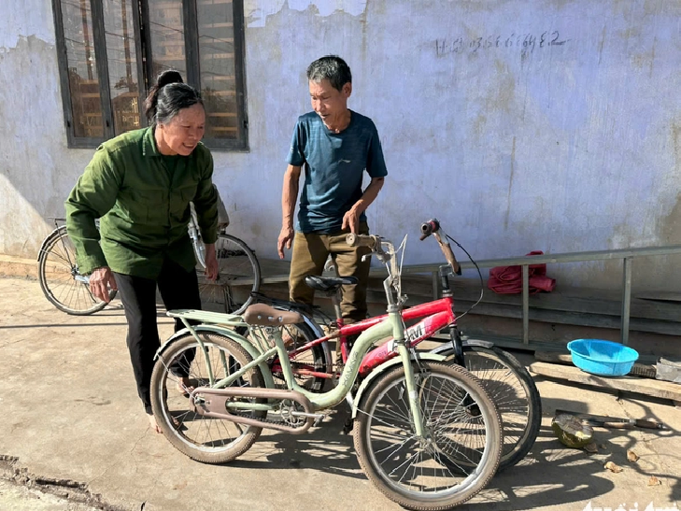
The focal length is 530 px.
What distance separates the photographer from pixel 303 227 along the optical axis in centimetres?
342

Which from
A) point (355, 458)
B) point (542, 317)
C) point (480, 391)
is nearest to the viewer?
point (480, 391)

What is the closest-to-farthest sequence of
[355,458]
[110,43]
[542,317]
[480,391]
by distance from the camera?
[480,391] < [355,458] < [542,317] < [110,43]

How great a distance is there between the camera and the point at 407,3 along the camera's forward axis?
14.5 ft

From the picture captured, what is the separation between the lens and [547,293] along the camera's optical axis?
436 cm

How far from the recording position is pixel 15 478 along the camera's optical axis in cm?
281

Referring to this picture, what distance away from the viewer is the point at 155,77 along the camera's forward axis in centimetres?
544

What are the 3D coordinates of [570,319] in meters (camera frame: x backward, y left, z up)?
(-4.05, -1.74, -0.48)

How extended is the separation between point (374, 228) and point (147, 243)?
8.03ft

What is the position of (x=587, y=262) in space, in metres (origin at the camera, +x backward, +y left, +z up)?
(-4.42, -2.03, -0.06)

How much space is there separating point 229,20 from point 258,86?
0.68 m

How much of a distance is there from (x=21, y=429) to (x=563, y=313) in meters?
3.81

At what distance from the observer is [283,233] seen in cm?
350

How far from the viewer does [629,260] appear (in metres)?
3.50

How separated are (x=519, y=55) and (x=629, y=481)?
10.2 ft

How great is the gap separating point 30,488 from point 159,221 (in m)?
1.52

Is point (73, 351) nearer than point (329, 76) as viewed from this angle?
No

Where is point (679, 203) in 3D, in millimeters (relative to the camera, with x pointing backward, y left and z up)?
(-4113, -2602, 401)

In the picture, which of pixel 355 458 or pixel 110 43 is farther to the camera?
pixel 110 43

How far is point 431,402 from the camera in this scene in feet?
8.76

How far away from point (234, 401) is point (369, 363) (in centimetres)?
77

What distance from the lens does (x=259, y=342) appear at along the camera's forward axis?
2.85 m

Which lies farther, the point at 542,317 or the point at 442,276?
the point at 542,317
